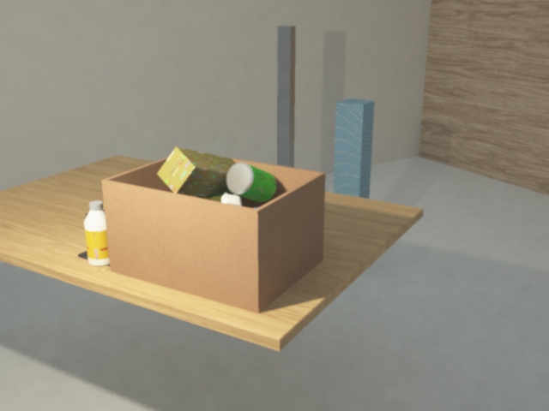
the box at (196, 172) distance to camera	4 ft.
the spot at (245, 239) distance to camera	4 ft.
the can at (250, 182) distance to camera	5 ft.
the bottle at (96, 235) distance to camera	5 ft.
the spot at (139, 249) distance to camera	5 ft.
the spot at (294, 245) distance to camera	4 ft.
